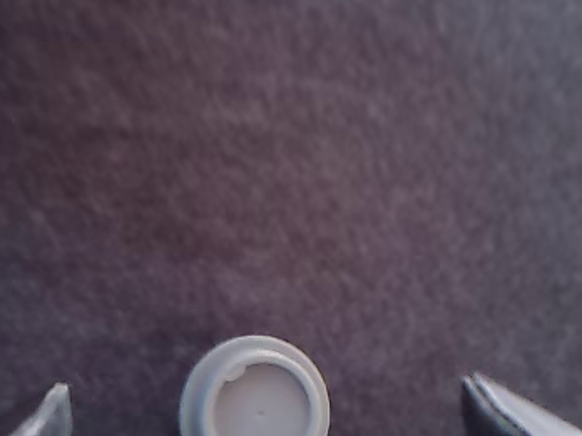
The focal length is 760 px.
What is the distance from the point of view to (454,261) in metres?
0.266

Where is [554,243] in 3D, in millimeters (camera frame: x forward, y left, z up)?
(282, -95, -9)

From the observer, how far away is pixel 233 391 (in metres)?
0.208

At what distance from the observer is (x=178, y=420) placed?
22.3 centimetres

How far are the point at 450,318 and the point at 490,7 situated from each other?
11.7cm

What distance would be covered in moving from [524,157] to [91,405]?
6.89 inches

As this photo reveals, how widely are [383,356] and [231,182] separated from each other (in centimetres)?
7.6

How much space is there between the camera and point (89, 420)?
214mm

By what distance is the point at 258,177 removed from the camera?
0.805 feet

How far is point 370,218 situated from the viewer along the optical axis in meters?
0.258

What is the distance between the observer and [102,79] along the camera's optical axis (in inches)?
9.12

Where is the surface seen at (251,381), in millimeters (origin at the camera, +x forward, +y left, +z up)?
(211, 11, -46)

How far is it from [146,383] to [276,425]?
0.041 meters

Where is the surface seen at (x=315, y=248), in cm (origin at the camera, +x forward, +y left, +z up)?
(24.8, -0.8, -1.0)

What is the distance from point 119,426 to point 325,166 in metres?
0.106

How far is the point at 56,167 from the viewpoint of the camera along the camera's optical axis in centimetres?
22.1

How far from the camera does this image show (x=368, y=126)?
0.863ft

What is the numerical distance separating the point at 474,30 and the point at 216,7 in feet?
0.320
